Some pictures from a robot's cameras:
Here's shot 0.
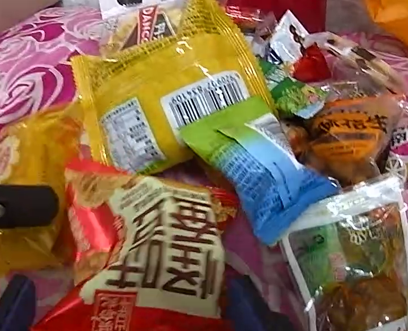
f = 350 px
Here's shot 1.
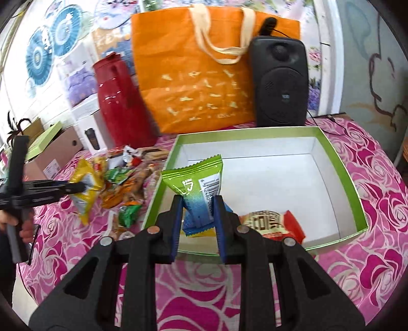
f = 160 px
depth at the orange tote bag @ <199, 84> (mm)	340
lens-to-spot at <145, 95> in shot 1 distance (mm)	340
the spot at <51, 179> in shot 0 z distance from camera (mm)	159
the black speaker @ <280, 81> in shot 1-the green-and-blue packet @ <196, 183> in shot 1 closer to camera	green-and-blue packet
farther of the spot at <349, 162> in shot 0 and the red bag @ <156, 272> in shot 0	spot at <349, 162> in shot 0
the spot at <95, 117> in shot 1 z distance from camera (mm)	408
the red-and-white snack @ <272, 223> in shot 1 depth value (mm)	152
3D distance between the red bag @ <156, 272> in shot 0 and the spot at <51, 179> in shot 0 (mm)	82
